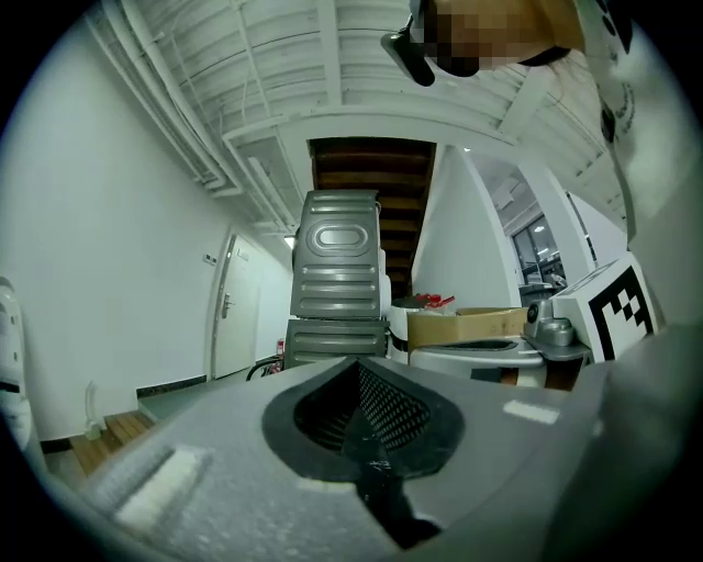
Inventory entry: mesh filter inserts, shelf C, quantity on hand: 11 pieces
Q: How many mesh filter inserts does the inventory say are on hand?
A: The inventory lists 11 pieces on hand.
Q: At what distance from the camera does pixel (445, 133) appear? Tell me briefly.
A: Estimated at 3.4 feet.
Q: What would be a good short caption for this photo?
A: Mesh-lined opening in a fisheye view
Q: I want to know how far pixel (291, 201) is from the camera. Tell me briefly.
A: Roughly 7.3 feet.
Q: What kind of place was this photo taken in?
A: It is an indoor space with white walls, a door, and exposed pipes and beams on the ceiling.
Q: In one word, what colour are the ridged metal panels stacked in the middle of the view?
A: Grey
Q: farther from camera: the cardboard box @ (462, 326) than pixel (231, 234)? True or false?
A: False
